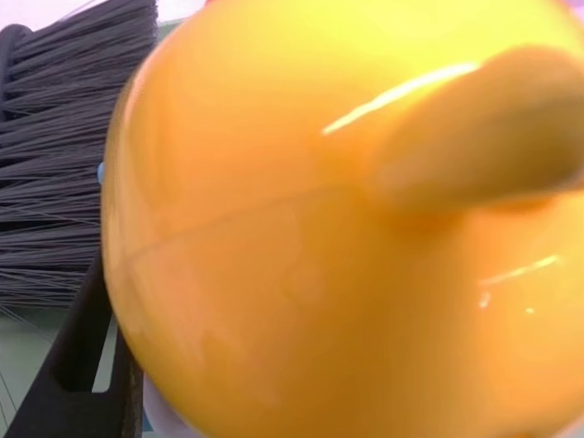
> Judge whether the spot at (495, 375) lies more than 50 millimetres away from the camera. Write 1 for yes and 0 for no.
1
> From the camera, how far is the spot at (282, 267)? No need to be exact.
69 millimetres
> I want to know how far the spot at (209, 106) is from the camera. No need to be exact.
72 millimetres
